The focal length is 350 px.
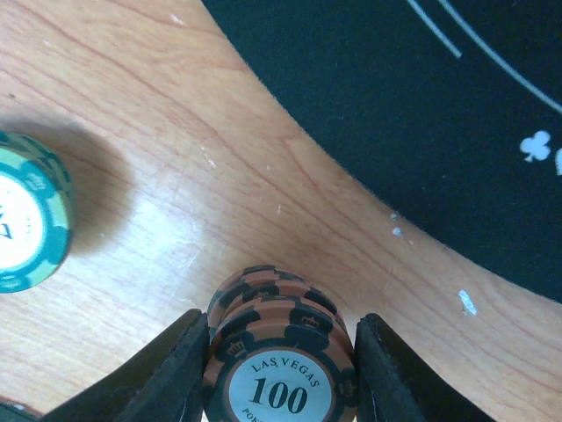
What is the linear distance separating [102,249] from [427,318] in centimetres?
11.0

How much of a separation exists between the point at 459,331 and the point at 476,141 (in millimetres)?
63

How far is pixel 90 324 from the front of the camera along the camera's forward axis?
11.6 cm

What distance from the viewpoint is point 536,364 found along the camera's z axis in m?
0.119

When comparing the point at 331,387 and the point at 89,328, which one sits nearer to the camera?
the point at 331,387

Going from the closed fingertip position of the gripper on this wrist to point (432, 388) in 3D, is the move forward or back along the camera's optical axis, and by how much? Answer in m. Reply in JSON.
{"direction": "back", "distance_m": 0.038}

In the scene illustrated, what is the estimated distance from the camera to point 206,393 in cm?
8.2

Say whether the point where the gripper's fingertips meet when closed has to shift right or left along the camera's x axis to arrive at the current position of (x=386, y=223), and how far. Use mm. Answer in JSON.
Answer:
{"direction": "right", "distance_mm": 32}

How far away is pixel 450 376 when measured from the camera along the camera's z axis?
120 millimetres

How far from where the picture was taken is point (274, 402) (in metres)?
0.083

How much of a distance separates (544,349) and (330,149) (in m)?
0.102

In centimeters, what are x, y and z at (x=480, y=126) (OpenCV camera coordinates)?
(5.9, -2.5, 10.2)

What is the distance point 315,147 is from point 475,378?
0.099 meters

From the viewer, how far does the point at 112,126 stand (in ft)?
0.342

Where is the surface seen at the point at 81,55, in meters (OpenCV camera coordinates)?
(-0.059, -0.046, 0.101)

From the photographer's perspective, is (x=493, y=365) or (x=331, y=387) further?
(x=493, y=365)

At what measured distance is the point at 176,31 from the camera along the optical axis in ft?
0.326

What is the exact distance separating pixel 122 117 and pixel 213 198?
3.7 cm

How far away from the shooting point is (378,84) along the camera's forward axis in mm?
100

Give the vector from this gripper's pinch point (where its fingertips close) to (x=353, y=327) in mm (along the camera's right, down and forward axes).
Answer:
(23, 6, 21)

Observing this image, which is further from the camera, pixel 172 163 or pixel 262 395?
pixel 172 163

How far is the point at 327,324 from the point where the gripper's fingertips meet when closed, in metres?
0.015

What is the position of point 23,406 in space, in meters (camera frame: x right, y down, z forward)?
(-0.092, 0.070, 0.122)

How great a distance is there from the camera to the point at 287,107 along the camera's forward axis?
102 millimetres

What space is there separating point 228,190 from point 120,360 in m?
0.072
